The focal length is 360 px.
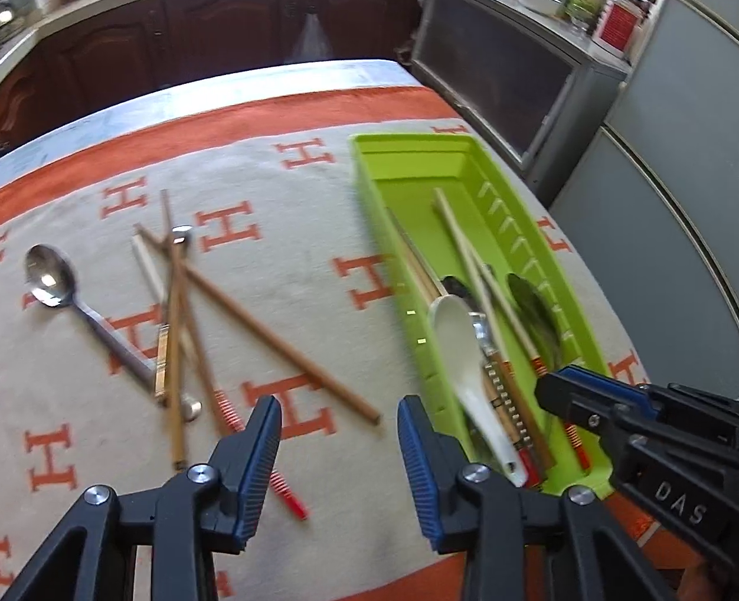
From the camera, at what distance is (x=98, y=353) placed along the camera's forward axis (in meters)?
0.196

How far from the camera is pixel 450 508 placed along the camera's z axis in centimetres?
6.9

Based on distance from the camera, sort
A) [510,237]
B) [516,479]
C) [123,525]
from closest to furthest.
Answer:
[123,525]
[516,479]
[510,237]

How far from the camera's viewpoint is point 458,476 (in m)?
0.078

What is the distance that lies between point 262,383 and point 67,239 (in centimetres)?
22.8

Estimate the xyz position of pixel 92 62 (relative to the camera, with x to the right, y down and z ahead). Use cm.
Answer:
(-70.3, -63.3, 58.0)

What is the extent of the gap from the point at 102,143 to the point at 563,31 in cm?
86.0

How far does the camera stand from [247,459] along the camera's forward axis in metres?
0.085

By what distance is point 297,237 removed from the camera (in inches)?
10.55

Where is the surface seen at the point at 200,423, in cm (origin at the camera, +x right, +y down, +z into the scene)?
(-9.9, 7.3, 19.0)

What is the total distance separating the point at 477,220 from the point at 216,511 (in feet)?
0.967

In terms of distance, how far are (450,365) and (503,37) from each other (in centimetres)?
82.3

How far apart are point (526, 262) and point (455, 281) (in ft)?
0.212

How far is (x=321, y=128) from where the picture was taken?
0.343 meters

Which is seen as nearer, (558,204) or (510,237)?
(510,237)

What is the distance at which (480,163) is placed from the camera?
0.296 meters

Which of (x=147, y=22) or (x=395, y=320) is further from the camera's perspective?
(x=147, y=22)

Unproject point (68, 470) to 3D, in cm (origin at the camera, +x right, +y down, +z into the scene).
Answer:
(-19.0, 11.0, 15.3)

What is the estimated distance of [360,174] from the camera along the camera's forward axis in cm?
26.4

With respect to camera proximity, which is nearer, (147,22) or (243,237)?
(243,237)

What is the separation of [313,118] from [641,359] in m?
0.706

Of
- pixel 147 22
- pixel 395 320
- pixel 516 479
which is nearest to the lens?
pixel 516 479

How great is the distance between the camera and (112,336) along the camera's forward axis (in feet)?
0.664
